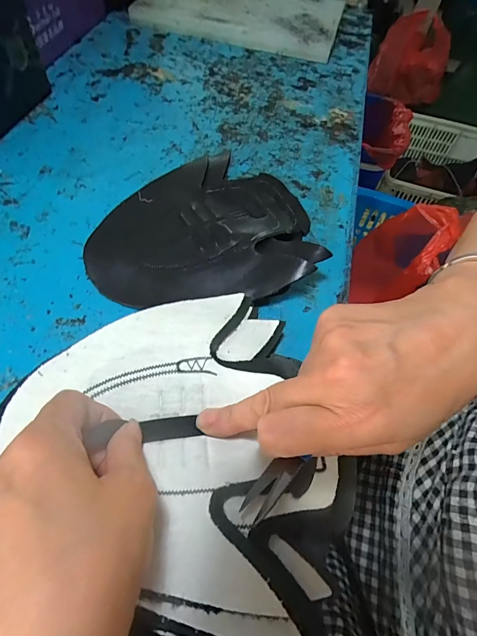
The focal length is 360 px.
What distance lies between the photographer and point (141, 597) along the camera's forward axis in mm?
165

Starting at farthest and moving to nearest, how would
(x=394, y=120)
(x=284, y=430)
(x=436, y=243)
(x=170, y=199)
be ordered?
(x=394, y=120)
(x=436, y=243)
(x=170, y=199)
(x=284, y=430)

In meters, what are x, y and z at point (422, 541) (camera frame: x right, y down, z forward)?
(0.127, 0.154, 0.246)

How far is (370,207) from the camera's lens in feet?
2.514

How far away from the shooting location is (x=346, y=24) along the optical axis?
0.596 meters

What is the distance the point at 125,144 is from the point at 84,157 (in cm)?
4.6

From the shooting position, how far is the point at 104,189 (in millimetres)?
350

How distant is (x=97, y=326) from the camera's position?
273 millimetres

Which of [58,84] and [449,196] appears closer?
[58,84]

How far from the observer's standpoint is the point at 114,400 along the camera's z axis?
0.215m

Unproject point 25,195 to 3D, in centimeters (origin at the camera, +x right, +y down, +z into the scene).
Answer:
(-20.2, -11.6, 33.9)

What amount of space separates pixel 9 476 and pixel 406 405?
16.4 centimetres

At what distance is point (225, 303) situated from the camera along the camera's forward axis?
10.20 inches

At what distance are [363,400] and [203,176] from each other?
0.908 feet

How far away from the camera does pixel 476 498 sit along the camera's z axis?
0.219m

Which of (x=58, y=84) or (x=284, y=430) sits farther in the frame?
(x=58, y=84)

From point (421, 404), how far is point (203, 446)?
0.117m

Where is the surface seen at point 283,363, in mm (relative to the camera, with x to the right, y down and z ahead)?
(29, 30, 234)

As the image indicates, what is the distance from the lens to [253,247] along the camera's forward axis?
0.302 metres

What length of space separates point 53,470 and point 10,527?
21mm

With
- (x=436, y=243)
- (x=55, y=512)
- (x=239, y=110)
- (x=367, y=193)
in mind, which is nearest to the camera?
(x=55, y=512)

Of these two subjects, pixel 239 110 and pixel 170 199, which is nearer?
pixel 170 199

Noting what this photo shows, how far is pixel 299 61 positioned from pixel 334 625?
2.105 ft
